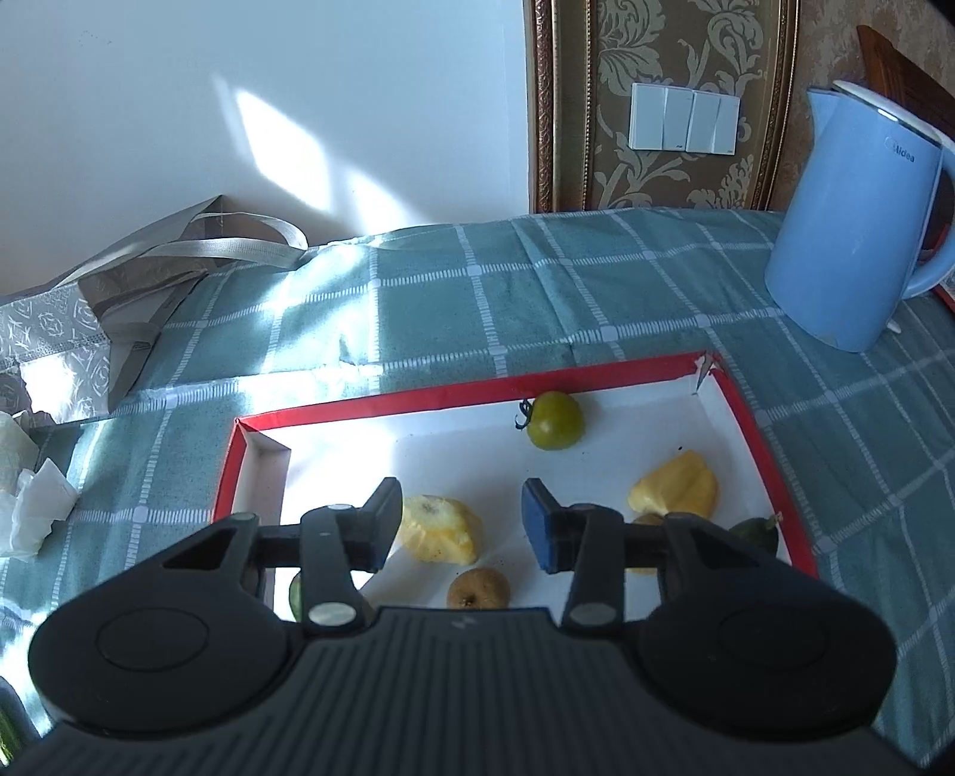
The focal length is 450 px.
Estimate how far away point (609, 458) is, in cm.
25.4
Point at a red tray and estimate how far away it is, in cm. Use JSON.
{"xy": [490, 391], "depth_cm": 26.7}
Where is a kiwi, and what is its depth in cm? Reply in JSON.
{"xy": [478, 588], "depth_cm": 18.8}
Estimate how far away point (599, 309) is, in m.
0.35
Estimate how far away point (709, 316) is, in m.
0.34
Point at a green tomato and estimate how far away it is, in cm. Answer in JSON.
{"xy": [555, 421], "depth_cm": 24.8}
